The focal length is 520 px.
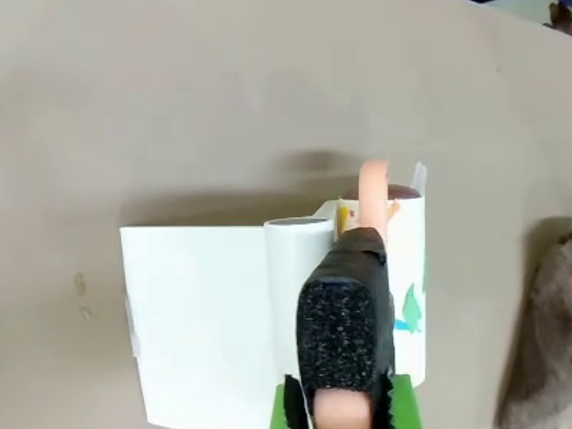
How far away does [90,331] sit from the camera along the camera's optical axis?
24.0 cm

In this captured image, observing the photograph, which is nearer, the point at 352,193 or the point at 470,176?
the point at 352,193

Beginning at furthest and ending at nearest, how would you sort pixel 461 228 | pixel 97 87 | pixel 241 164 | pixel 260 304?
1. pixel 461 228
2. pixel 241 164
3. pixel 97 87
4. pixel 260 304

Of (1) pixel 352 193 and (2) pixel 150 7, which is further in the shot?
(1) pixel 352 193

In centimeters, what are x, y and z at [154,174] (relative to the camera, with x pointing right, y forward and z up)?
(-6.4, 24.9, 2.0)

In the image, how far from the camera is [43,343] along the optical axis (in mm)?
230

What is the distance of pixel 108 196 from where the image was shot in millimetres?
240

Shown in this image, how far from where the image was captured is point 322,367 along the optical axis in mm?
119

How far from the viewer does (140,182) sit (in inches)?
9.71

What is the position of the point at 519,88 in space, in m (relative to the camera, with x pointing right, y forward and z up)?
(0.172, 0.357, 0.099)

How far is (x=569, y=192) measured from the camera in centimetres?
39.5

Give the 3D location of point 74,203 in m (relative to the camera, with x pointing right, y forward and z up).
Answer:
(-0.100, 0.233, 0.007)

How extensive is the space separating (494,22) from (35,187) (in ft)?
1.037

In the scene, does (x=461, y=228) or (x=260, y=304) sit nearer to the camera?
(x=260, y=304)

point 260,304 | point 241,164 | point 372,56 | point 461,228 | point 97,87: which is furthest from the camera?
point 461,228

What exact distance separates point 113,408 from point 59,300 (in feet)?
0.206

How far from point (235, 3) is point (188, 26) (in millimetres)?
29

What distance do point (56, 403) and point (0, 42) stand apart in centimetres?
17.6

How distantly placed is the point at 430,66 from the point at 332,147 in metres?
0.091

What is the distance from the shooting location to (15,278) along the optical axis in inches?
8.77

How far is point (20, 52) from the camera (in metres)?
0.216

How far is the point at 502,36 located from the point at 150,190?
10.62 inches

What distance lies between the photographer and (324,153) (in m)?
0.289
